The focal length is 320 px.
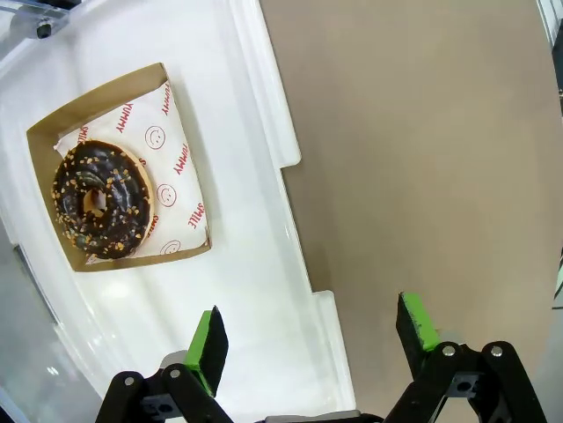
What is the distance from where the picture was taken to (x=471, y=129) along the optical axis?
0.208m

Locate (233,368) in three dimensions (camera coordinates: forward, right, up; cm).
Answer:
(28.5, -4.6, -14.9)

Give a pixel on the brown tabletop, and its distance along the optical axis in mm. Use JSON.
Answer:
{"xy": [422, 159], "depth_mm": 219}

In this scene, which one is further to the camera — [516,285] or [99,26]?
[516,285]

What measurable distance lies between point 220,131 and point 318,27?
102 millimetres

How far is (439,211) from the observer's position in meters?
0.230

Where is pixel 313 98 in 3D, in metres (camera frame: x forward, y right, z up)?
(0.211, 0.023, 0.081)

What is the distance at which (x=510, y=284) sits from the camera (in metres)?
0.246

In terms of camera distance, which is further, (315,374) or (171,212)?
(315,374)

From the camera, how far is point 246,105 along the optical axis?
0.680 feet

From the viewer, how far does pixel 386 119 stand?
21.2 centimetres

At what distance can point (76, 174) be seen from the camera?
0.202 meters

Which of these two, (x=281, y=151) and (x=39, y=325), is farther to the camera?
(x=39, y=325)

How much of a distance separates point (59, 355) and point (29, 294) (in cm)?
8.4

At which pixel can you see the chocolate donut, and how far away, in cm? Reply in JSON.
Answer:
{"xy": [99, 202], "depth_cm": 22.5}

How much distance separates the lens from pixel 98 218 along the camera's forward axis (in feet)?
0.715

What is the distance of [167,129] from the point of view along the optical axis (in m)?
0.217

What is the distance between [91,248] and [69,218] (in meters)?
0.030

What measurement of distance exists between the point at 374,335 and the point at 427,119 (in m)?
0.191
